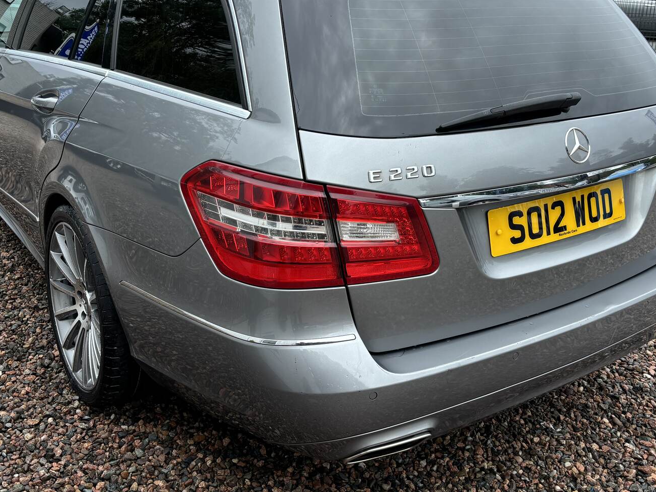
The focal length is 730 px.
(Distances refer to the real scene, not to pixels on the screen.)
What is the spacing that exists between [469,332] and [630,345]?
671 millimetres

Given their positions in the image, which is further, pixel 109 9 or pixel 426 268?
pixel 109 9

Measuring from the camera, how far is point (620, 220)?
2137mm

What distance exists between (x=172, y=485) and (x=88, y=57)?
148 centimetres

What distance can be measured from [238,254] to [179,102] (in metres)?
0.53

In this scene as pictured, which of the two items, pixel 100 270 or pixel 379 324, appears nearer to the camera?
pixel 379 324

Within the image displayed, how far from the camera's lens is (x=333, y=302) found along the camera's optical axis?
174 cm

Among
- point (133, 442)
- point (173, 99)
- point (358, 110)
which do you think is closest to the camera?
point (358, 110)

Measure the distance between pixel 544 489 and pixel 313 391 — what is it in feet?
3.29

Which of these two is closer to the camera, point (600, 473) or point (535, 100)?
point (535, 100)

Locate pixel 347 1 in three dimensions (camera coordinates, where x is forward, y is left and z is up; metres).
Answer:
(1.83, -0.05, 0.62)

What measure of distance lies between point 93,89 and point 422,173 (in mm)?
1253

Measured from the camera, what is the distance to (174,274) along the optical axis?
6.35 ft

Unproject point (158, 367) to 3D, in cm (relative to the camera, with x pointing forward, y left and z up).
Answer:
(217, 50, -35)

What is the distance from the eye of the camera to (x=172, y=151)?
76.4 inches

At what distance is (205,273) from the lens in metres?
1.84

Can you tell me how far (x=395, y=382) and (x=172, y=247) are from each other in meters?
0.68

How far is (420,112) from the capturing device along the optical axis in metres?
1.78

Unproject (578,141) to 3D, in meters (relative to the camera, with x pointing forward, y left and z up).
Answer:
(1.95, -0.68, 0.28)

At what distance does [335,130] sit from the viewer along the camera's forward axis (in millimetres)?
1709

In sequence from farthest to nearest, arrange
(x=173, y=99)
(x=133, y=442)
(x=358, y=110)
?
(x=133, y=442)
(x=173, y=99)
(x=358, y=110)

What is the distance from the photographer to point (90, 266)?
2.36 metres

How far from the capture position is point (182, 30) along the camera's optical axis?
2128 mm
